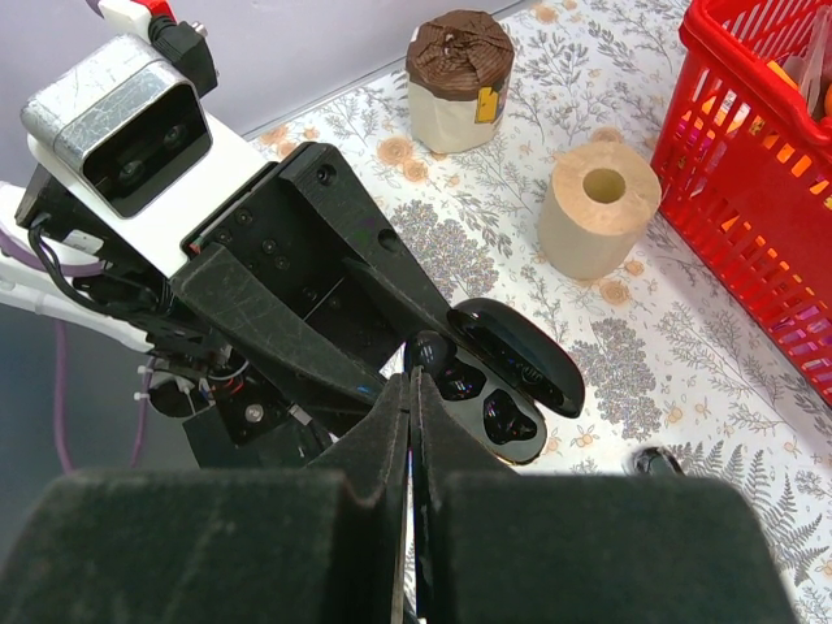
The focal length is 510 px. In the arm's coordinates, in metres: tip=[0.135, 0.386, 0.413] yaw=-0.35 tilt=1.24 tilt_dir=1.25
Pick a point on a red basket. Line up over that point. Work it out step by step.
Red basket: pixel (744, 156)
Spot straight below the gripper: (451, 478)
Gap right in the picture ≈ 0.257 m
Gap up in the picture ≈ 0.245 m
Picture right, in the arm's axes = (cos(yaw), sin(yaw)) = (cos(-0.35), sin(-0.35)) = (0.939, -0.343)
Picture up, in the arm's axes = (-sin(yaw), cos(yaw)) = (0.343, 0.939)
Move = gap right × picture right + gap up × picture up = 0.257 × (0.939, -0.343) + 0.245 × (0.343, 0.939) = (0.325, 0.142) m
Target = tip + move = (0.135, 0.386) + (0.325, 0.142) = (0.460, 0.528) m
Length of the move = √(0.325² + 0.142²) = 0.355 m
Already lined up (within 0.02 m)? 0.355 ≥ 0.02, so no
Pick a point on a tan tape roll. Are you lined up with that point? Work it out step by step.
Tan tape roll: pixel (602, 200)
Spot straight below the gripper: (451, 478)
Gap right in the picture ≈ 0.162 m
Gap up in the picture ≈ 0.262 m
Picture right, in the arm's axes = (cos(yaw), sin(yaw)) = (cos(-0.35), sin(-0.35)) = (0.939, -0.343)
Picture up, in the arm's axes = (-sin(yaw), cos(yaw)) = (0.343, 0.939)
Move = gap right × picture right + gap up × picture up = 0.162 × (0.939, -0.343) + 0.262 × (0.343, 0.939) = (0.242, 0.190) m
Target = tip + move = (0.135, 0.386) + (0.242, 0.190) = (0.377, 0.576) m
Length of the move = √(0.242² + 0.190²) = 0.308 m
Lined up (within 0.02 m)? 0.308 ≥ 0.02, so no
